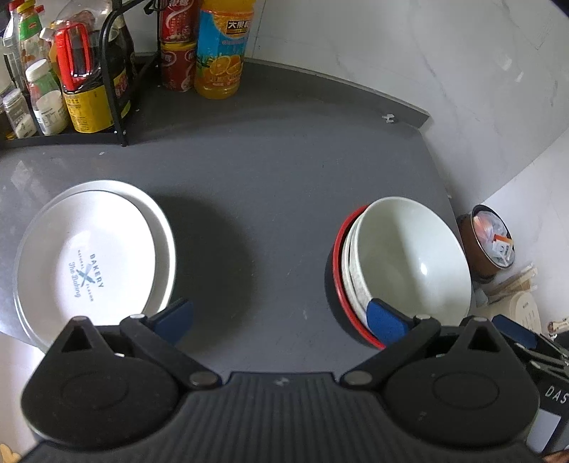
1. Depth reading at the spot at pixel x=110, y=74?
It's roughly 222mm from the lens.
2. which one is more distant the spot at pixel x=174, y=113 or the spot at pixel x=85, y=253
The spot at pixel x=174, y=113 is the farther one.
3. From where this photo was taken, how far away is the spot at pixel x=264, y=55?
Somewhere near 415mm.
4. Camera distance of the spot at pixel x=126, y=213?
Around 248mm.
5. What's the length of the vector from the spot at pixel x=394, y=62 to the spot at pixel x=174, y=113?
My estimate is 431mm.
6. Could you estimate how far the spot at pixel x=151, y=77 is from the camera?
377mm.
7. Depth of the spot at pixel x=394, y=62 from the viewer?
Estimated at 411mm.
